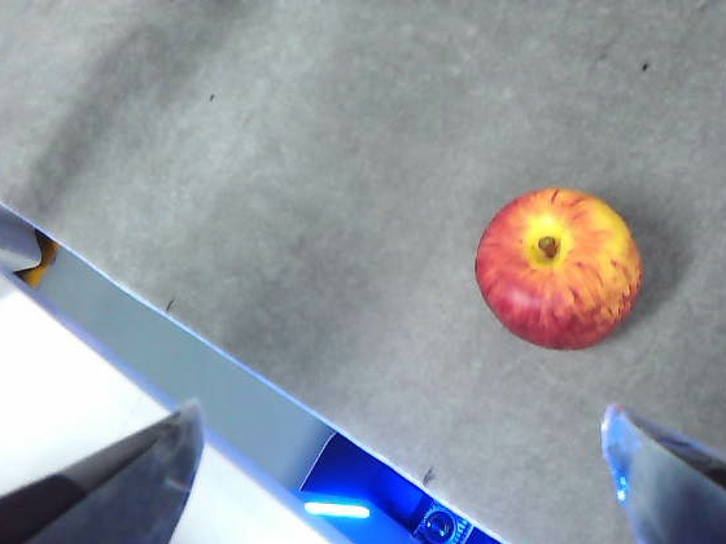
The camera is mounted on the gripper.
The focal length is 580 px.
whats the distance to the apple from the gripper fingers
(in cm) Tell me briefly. That's about 13.7 cm.
